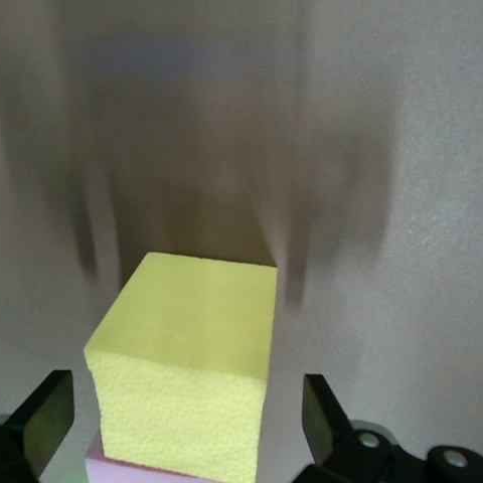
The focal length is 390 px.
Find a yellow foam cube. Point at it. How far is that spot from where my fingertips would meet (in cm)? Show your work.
Where the fingertips would meet: at (189, 393), depth: about 16.4 cm
Yellow foam cube: at (177, 352), depth: about 12.3 cm
Forward = object depth - fingertip depth = 12.3 - 16.4 = -4.1 cm
Right of the fingertips: about -0.1 cm
Down from the fingertips: about -2.9 cm
Straight-line distance = sqrt(forward^2 + right^2 + down^2) = sqrt((-4.1)^2 + (-0.1)^2 + (-2.9)^2) = 5.0 cm
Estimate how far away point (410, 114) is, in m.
0.12
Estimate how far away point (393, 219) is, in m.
0.14
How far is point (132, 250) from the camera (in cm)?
18.2
